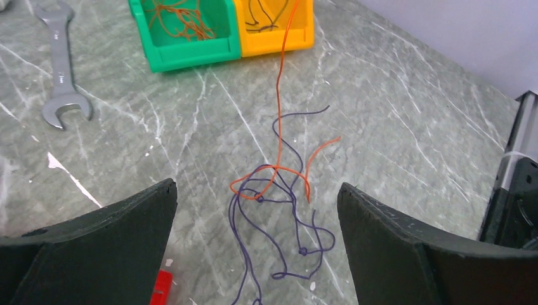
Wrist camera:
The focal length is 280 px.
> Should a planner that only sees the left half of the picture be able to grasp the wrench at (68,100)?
yes
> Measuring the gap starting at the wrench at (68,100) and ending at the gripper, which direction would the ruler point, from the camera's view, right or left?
right
